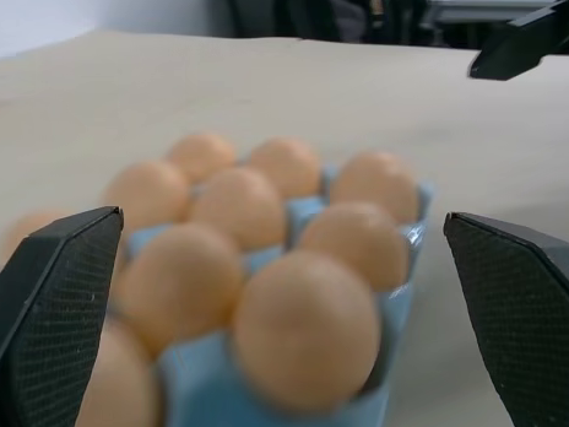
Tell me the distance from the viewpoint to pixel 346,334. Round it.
Its depth is about 13 centimeters.
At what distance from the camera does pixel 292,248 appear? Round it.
That's 20 centimeters.
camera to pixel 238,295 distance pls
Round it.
Its depth is about 15 centimeters.
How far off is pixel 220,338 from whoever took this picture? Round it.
Its depth is about 14 centimeters.
